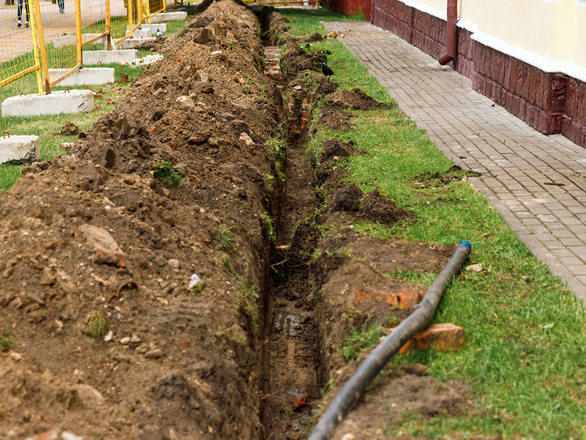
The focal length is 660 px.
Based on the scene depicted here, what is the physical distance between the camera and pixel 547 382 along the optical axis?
3.48 meters

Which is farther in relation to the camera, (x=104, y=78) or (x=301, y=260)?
(x=104, y=78)

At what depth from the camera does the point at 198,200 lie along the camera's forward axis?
5.75 m

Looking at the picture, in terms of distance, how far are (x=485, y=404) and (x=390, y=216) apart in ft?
8.28

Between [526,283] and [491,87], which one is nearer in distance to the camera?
[526,283]

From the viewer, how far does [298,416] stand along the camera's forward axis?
14.2 ft

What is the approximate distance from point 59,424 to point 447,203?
4.09 metres

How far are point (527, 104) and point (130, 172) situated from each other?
5749mm

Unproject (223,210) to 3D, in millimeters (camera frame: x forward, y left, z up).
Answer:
(5764, 612, 80)

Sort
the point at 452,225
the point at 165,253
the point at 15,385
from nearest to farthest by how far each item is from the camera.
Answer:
the point at 15,385 < the point at 165,253 < the point at 452,225

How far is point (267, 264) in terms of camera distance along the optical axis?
19.4 ft

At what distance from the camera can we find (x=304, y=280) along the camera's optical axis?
590 cm

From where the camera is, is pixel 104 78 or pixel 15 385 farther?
pixel 104 78

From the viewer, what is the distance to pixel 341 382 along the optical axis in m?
3.72

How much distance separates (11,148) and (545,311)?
570cm

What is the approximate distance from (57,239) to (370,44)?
13680mm

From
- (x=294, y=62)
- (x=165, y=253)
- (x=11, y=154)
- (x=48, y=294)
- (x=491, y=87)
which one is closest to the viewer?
(x=48, y=294)

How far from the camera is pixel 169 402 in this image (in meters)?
3.31

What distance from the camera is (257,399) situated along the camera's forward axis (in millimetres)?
4213

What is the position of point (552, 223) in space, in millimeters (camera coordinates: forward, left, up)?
(5525, -2180, -31)

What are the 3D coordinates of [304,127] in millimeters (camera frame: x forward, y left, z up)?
(10151, -176, 1422)

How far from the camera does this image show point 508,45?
952 centimetres

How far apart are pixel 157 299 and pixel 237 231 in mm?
1502
